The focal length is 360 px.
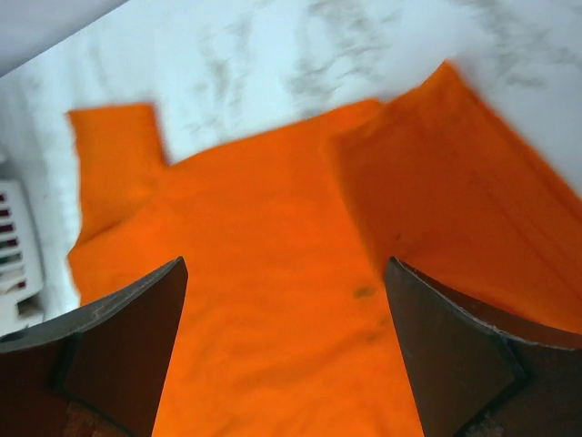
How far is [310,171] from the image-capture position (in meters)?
0.232

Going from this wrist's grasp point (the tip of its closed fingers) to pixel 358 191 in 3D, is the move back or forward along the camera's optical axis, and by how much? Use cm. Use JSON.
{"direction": "forward", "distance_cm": 6.5}

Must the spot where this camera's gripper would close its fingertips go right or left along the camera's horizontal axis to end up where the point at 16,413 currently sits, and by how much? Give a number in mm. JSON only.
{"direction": "left", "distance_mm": 45}

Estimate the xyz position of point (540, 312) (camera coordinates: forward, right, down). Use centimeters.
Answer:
(17.0, 12.1, 4.5)

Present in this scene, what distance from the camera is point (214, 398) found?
0.340m

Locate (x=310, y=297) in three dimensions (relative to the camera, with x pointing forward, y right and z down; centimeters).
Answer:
(25.0, 1.5, 5.5)

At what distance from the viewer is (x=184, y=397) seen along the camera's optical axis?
1.216ft

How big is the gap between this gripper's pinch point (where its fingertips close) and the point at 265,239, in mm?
118

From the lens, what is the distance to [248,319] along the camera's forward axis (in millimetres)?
291

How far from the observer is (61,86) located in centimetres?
40.7

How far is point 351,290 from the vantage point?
0.756ft

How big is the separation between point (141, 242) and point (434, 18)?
314 mm

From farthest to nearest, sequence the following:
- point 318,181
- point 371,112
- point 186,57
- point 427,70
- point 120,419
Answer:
1. point 186,57
2. point 318,181
3. point 371,112
4. point 427,70
5. point 120,419

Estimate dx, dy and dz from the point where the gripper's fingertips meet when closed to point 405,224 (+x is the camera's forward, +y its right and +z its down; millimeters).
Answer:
(53, 68, -18)

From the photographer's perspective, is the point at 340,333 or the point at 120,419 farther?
the point at 340,333

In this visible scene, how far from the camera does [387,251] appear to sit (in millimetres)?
210

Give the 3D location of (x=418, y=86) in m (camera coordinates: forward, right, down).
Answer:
(0.184, 0.068, -0.069)

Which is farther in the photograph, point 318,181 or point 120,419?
point 318,181

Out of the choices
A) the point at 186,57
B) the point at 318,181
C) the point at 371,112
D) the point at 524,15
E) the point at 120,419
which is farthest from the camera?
the point at 186,57

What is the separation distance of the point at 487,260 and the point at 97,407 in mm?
177

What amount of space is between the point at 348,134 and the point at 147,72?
0.673ft

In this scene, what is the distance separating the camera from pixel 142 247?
0.360 metres

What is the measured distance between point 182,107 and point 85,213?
0.682ft

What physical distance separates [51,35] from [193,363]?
37.5 cm

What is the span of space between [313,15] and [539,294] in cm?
19.5

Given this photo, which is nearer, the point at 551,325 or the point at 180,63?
the point at 551,325

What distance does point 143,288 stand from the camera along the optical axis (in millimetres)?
110
